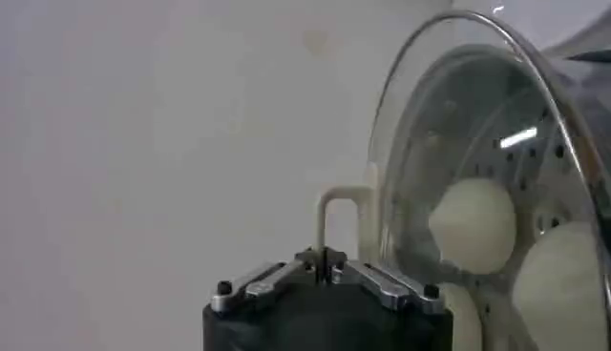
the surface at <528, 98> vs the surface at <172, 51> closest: The surface at <528, 98>.
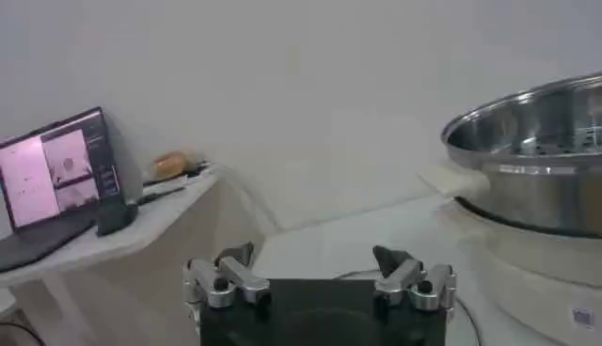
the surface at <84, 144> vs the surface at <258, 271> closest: The surface at <258, 271>.
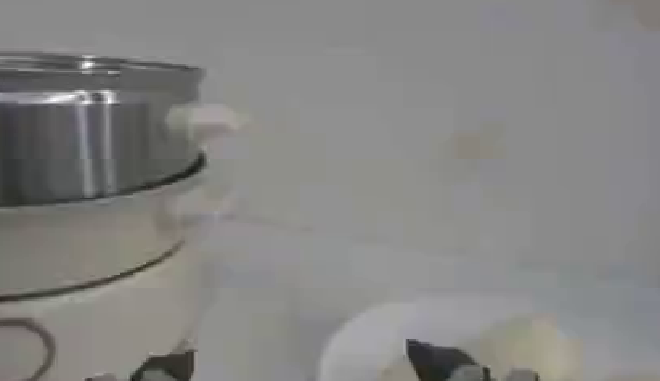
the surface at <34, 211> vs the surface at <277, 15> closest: The surface at <34, 211>.
